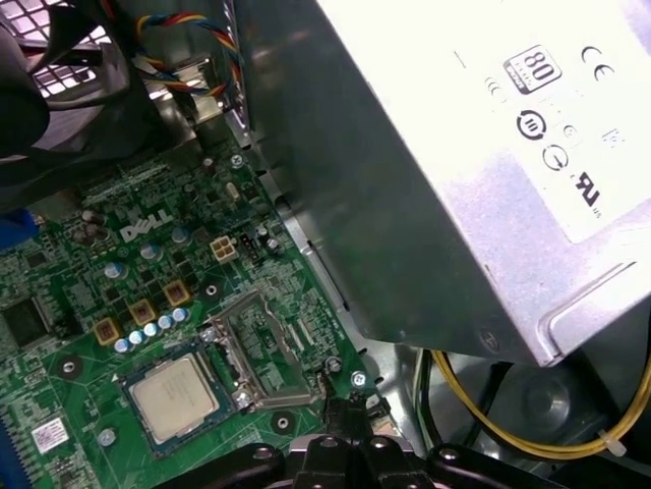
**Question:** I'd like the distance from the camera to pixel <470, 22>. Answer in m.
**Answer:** 0.085

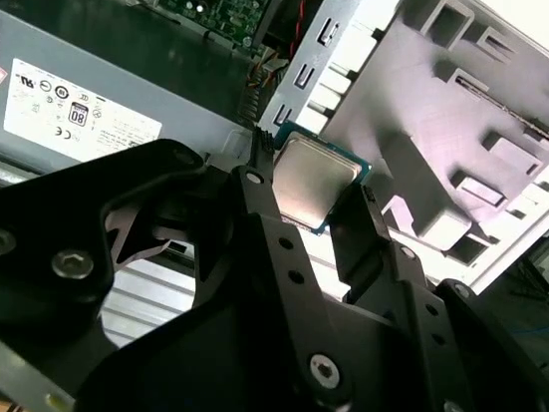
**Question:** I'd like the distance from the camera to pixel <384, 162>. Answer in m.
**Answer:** 0.390

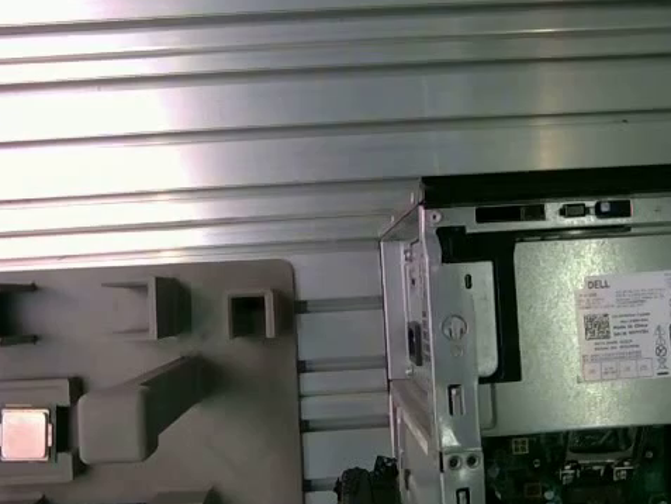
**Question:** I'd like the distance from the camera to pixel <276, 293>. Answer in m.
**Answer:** 0.371

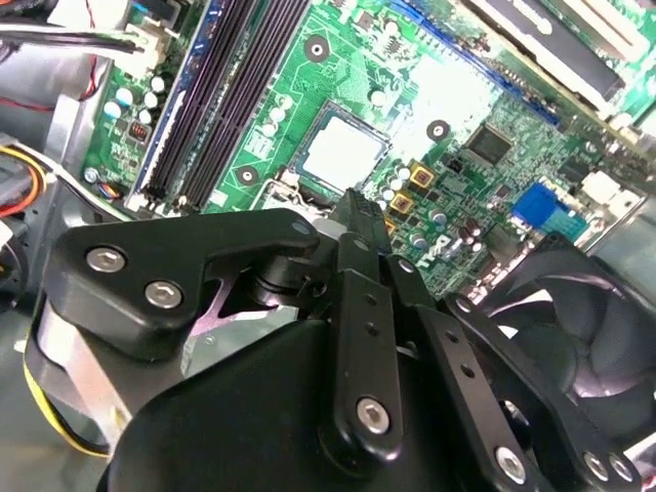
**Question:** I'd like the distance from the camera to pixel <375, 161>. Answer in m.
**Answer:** 0.218

